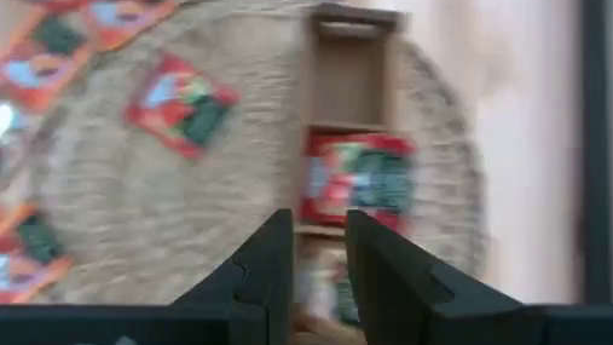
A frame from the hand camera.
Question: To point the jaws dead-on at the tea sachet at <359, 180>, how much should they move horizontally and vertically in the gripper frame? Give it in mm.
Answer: 45 millimeters to the right, then 62 millimeters down.

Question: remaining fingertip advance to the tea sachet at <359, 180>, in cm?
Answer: 16.3 centimeters.

